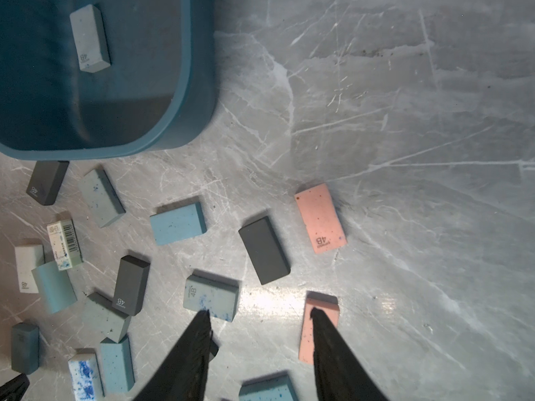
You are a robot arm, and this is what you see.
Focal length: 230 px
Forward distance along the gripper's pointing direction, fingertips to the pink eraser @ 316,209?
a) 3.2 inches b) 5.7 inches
a) 3.2 inches
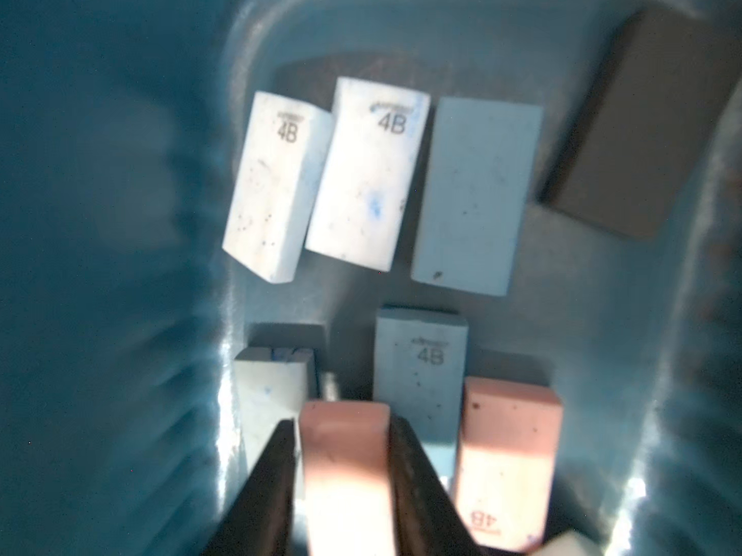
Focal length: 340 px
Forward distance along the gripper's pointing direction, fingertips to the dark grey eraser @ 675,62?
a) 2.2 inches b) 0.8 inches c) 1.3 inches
b) 0.8 inches
